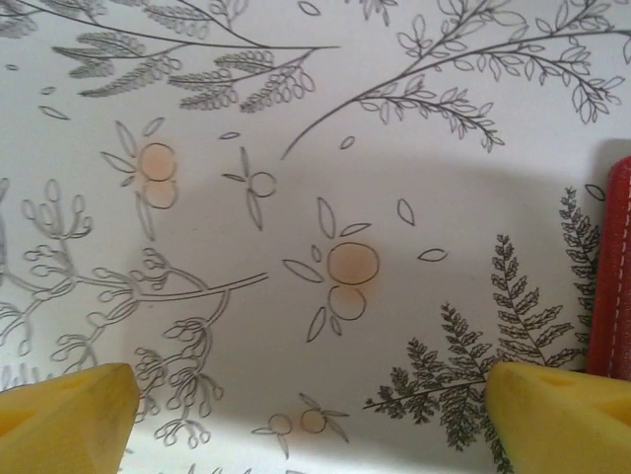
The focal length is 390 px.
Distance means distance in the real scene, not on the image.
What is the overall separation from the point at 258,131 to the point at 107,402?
7.0 centimetres

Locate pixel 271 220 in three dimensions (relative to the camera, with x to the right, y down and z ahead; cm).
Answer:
(-1.2, -0.4, 9.9)

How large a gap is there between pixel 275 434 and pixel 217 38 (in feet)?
0.34

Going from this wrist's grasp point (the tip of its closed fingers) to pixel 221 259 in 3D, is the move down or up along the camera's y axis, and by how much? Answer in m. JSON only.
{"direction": "up", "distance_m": 0.029}

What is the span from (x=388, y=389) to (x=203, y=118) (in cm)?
8.4

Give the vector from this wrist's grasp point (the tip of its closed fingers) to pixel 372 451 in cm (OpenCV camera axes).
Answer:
(1.2, 2.2, 0.6)

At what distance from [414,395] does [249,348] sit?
0.04 meters

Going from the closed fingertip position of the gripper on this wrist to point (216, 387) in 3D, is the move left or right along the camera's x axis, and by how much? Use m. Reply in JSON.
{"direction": "left", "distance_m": 0.030}

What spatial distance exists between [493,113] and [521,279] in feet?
0.13

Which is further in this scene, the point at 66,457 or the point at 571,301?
the point at 571,301

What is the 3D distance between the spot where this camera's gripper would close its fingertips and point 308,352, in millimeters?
9

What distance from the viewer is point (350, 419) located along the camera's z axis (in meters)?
0.10

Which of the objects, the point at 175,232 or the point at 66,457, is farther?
the point at 175,232

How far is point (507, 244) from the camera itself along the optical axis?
9.1 centimetres

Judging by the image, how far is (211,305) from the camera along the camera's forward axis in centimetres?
10.3

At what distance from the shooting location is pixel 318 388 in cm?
10.0

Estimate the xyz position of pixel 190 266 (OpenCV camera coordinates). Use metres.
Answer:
(-0.034, 0.008, 0.103)

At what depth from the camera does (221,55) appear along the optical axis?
0.319 ft

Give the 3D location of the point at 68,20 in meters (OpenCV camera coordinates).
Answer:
(-0.067, -0.058, 0.102)

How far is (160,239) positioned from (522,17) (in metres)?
0.10

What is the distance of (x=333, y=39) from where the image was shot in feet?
0.30

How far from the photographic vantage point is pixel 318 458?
0.334ft

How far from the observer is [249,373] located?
0.337 ft

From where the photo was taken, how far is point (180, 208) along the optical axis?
10.2cm
